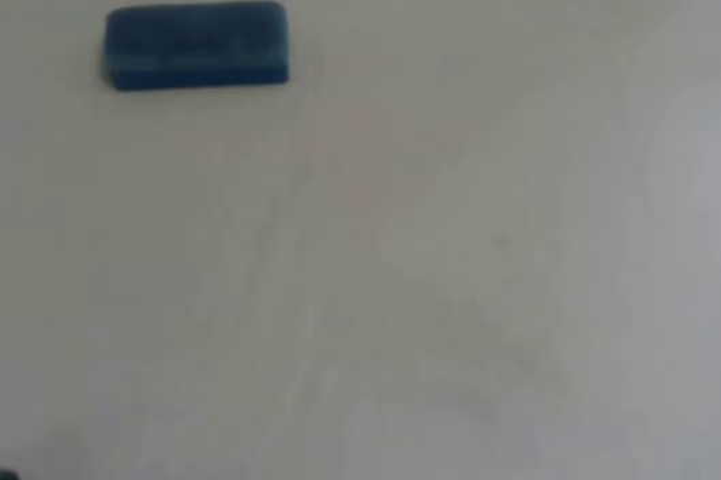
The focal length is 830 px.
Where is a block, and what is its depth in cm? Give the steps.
Position in the image: (199, 44)
Opposite edges: (103, 50), (288, 42)
Span in the image = √((288 − 103)² + (50 − 42)²) = 185 px
Actual span ≈ 11.0 cm
Depth = focal length × actual span / span in the image = 830 × 11.0 / 185 = 49.4 cm
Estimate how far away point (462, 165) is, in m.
0.498
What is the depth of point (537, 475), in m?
0.390
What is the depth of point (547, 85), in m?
0.543
